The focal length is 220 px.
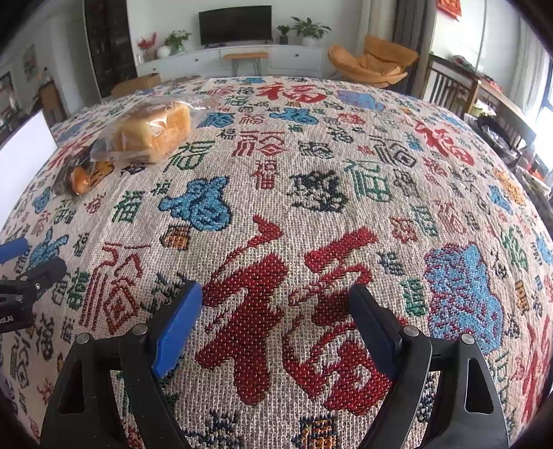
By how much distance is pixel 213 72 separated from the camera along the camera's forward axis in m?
2.051

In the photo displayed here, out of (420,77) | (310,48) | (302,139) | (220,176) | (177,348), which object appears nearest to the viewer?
(177,348)

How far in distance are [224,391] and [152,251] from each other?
0.316 feet

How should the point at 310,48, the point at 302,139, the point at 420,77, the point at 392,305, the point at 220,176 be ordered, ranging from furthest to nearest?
the point at 310,48 → the point at 420,77 → the point at 302,139 → the point at 220,176 → the point at 392,305

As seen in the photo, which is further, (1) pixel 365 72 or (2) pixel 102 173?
(1) pixel 365 72

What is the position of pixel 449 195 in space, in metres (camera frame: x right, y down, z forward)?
(0.176, -0.030, 0.172)

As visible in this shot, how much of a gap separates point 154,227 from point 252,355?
0.353 ft

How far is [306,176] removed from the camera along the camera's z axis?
177mm

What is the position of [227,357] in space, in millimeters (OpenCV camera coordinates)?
(-24, 66, 92)

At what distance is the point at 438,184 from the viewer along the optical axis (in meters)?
0.180

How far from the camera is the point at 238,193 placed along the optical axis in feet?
0.534

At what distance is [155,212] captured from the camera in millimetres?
149

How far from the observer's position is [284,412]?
0.246 ft

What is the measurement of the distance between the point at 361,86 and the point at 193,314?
51.6cm

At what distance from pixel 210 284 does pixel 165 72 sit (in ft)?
9.838

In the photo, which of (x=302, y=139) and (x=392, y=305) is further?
(x=302, y=139)

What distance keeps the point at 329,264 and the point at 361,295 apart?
0.034 meters

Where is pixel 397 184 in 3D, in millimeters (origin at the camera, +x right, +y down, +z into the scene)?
(110, -36, 176)

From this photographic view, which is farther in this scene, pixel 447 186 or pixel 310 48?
pixel 310 48

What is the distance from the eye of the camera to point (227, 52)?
6.155ft

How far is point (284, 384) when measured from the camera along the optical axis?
0.277 ft

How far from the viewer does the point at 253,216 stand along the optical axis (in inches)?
5.91

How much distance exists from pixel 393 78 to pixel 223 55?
1.830 m
